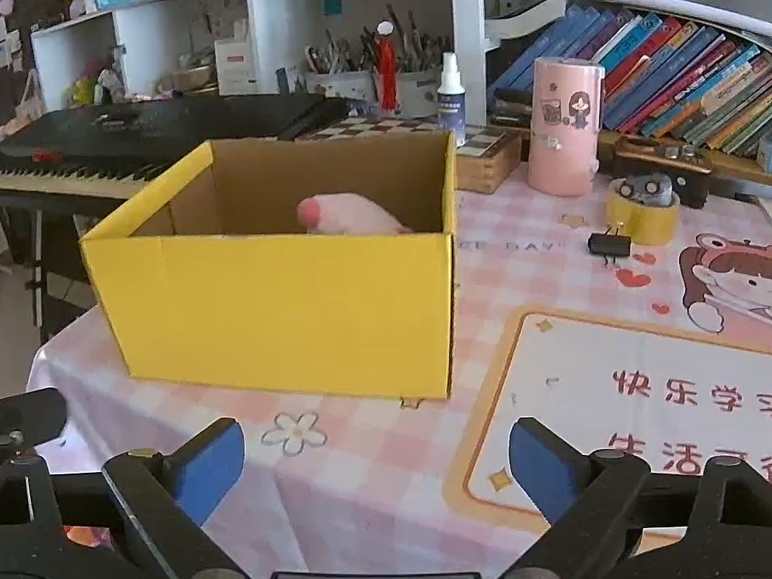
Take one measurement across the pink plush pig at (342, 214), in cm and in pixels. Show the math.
Actual size ≈ 7.2 cm
Edge pixels: (297, 214), (389, 214)
Size in the image = 389 - 297 = 92 px
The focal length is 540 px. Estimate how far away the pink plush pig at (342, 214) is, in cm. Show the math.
Depth = focal length × actual size / size in the image = 540 × 7.2 / 92 = 42.3 cm
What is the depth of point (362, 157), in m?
0.469
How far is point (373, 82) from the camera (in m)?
0.941
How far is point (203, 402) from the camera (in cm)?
35.0
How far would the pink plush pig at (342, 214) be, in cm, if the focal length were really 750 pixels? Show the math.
Depth = focal length × actual size / size in the image = 750 × 7.2 / 92 = 58.7 cm
